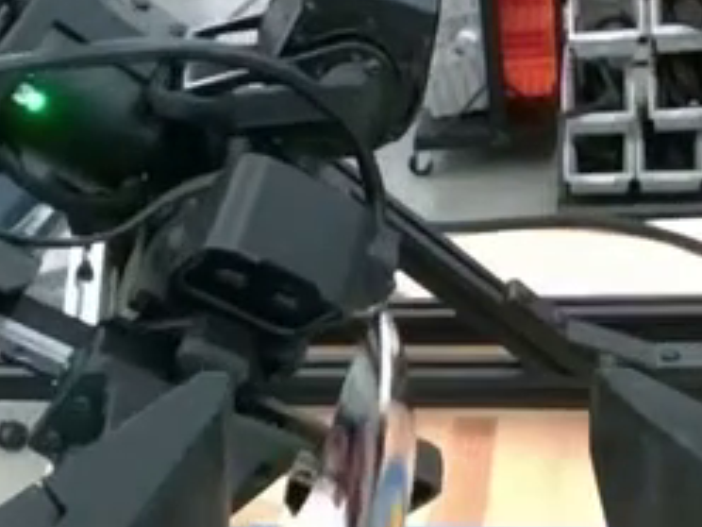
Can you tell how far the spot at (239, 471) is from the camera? 11.1 inches
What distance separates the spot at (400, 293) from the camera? 21.0 inches
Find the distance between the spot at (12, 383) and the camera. 20.3 inches
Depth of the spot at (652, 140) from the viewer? 80.0 inches
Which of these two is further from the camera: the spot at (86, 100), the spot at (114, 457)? the spot at (86, 100)
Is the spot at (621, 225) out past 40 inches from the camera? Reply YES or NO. NO
